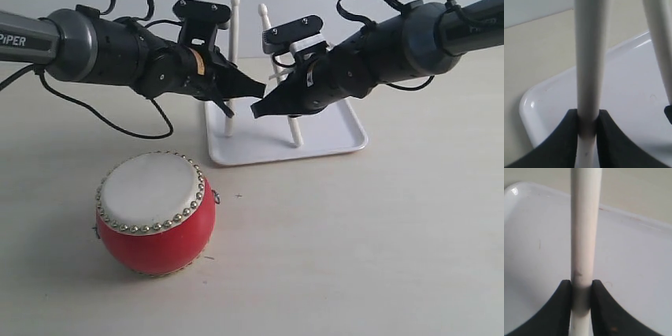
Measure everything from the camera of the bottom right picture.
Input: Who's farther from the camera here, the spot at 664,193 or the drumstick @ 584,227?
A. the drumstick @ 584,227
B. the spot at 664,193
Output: B
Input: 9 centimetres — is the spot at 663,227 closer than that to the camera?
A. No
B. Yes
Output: A
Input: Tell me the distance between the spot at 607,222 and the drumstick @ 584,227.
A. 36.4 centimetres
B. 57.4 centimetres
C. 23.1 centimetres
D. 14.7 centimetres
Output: D
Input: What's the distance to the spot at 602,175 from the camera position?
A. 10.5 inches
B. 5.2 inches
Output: A
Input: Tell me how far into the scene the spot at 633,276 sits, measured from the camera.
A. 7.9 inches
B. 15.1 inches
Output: A
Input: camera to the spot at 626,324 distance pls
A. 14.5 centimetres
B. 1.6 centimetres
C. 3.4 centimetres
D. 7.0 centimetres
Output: D
